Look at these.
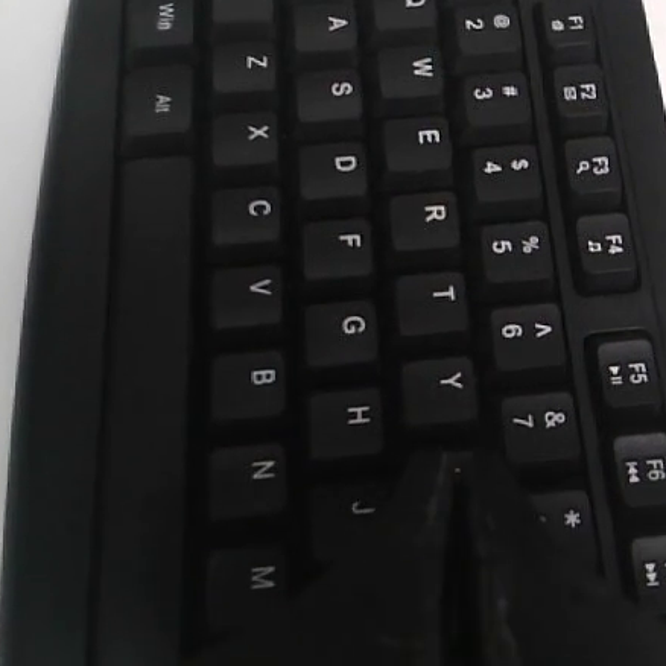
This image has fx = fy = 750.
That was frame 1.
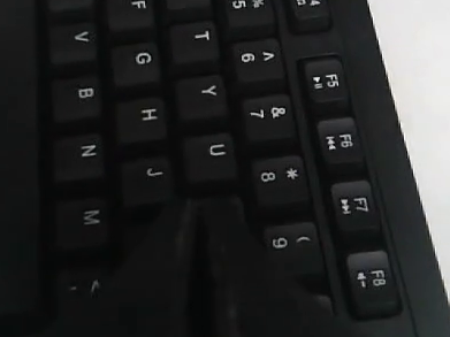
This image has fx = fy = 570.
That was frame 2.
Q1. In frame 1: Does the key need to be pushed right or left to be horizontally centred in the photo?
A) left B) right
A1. B

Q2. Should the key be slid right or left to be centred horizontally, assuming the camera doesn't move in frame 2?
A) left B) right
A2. A

